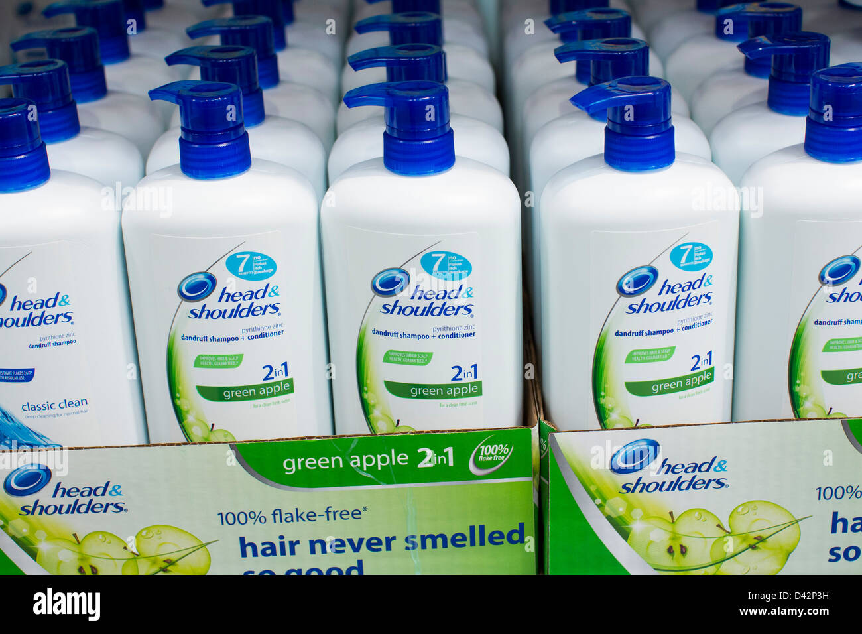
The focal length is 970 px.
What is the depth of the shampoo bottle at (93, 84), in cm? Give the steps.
Edges: (31, 32), (147, 156)
Real size ≈ 18.6 cm
Size in pixels = √((147 - 31)² + (156 - 32)²) = 170 px
Distance from the camera = focal length · real size / size in pixels = 970 · 18.6 / 170 = 106.1 cm
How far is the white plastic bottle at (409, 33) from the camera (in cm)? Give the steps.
Edges: (344, 72), (494, 75)
Real size ≈ 17.8 cm
Size in pixels = √((494 - 344)² + (75 - 72)²) = 150 px
Distance from the camera = focal length · real size / size in pixels = 970 · 17.8 / 150 = 115.1 cm
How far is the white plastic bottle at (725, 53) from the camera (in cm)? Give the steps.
Edges: (679, 94), (789, 3)
Real size ≈ 17.0 cm
Size in pixels = √((789 - 679)² + (94 - 3)²) = 143 px
Distance from the camera = focal length · real size / size in pixels = 970 · 17.0 / 143 = 115.3 cm
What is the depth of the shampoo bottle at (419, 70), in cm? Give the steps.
Edges: (338, 110), (501, 109)
Real size ≈ 16.5 cm
Size in pixels = √((501 - 338)² + (110 - 109)²) = 163 px
Distance from the camera = focal length · real size / size in pixels = 970 · 16.5 / 163 = 98.2 cm
